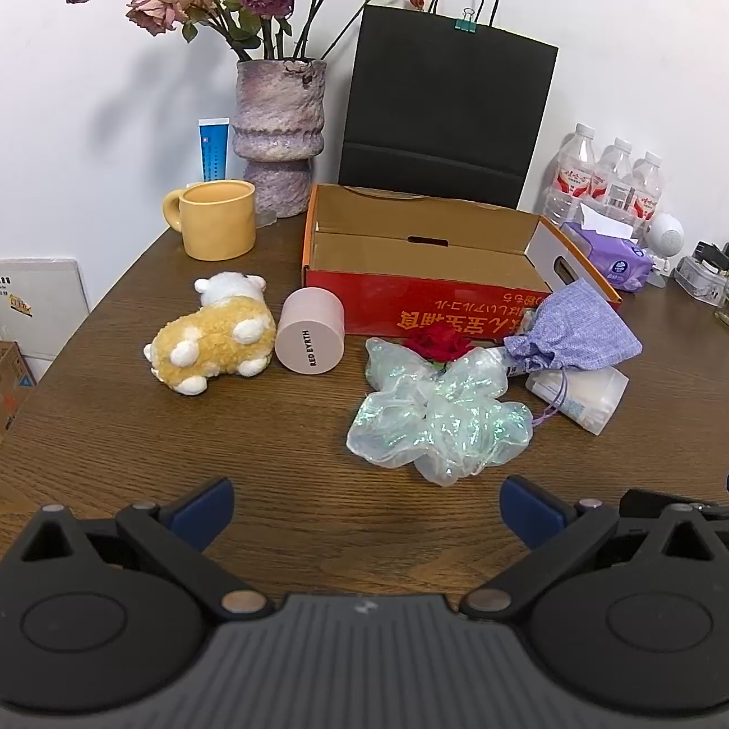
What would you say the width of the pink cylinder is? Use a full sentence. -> The true width of the pink cylinder is 0.051 m.
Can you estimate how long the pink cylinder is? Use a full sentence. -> The real-world length of the pink cylinder comes to approximately 0.071 m.
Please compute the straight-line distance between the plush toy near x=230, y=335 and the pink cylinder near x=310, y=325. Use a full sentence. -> distance from the plush toy near x=230, y=335 to the pink cylinder near x=310, y=325 is roughly 0.061 m
